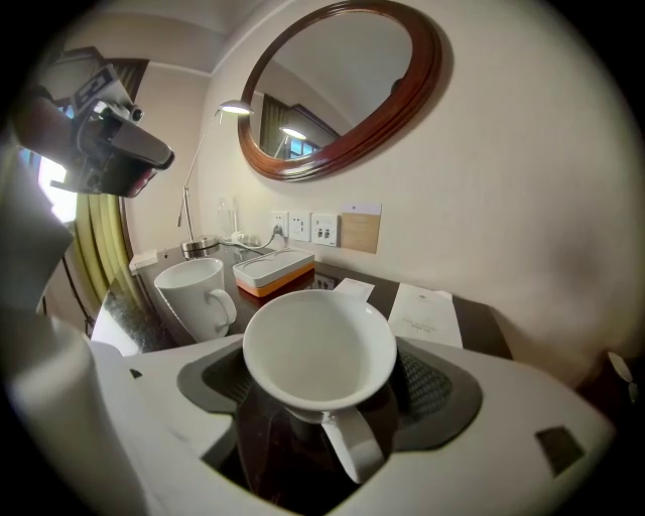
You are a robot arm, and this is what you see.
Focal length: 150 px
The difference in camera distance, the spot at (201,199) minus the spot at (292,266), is 646 mm.
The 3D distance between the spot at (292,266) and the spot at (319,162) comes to 275 mm.
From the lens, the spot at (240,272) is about 275 mm away.
